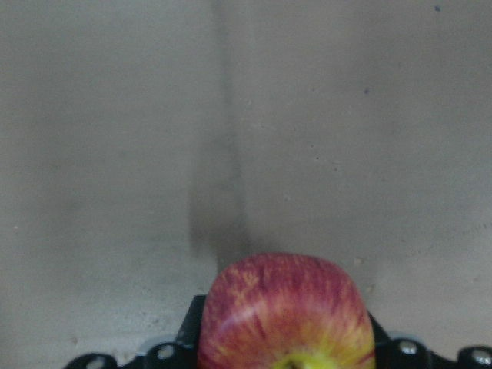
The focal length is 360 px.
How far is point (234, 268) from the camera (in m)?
0.126
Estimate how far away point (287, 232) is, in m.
0.162
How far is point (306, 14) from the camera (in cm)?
15.7
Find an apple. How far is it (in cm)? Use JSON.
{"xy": [280, 310], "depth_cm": 10.7}
